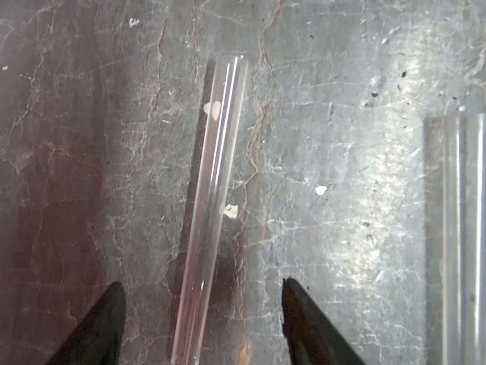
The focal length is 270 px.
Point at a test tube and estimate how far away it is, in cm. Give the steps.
Location: (229, 81)
Edge pixels: (192, 216), (221, 221)
Span in the image = √((221 - 192)² + (221 - 216)²) = 29 px
Real span ≈ 1.5 cm
Depth = focal length · real span / span in the image = 270 · 1.5 / 29 = 14.0 cm
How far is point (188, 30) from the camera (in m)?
0.136
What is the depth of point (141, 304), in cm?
14.3
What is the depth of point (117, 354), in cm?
8.8
